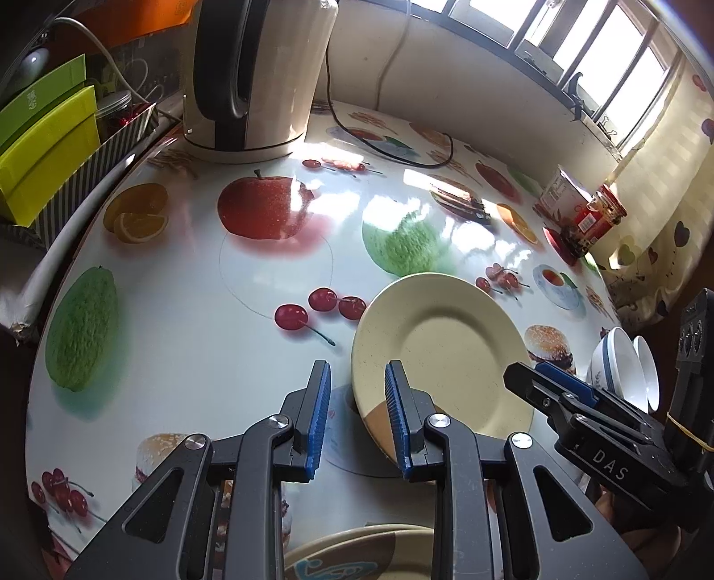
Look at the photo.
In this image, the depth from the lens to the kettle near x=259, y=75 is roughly 15.7 cm.
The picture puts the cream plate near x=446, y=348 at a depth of 18.0 cm.
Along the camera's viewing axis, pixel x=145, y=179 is 18.5 cm out.
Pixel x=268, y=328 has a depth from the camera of 16.0 cm.
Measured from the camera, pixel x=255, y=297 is 16.7 cm away.
